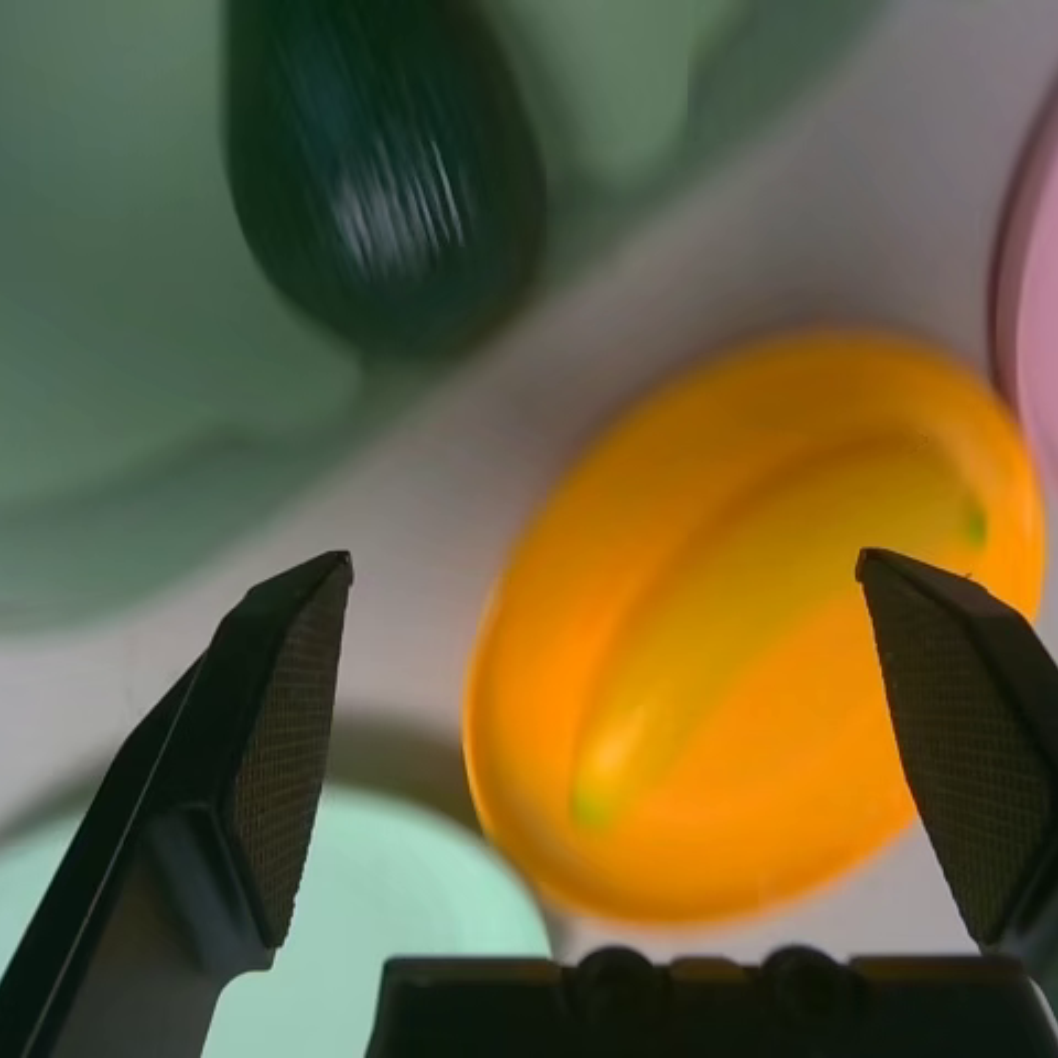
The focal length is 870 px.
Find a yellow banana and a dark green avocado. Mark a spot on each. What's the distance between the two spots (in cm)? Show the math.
Yellow banana: at (750, 583), depth ≈ 25.3 cm
Dark green avocado: at (382, 148), depth ≈ 15.5 cm
Gap across the image ≈ 12.3 cm
Depth gap = 25.3 − 15.5 = 9.8 cm
Total distance = √(gap across the image² + depth gap²) = √(12.3² + 9.8²) = 15.7 cm
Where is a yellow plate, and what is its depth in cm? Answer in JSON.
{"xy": [783, 792], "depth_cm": 29.4}
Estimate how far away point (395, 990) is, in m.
0.06
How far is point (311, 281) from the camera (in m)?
0.17
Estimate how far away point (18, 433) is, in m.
0.20
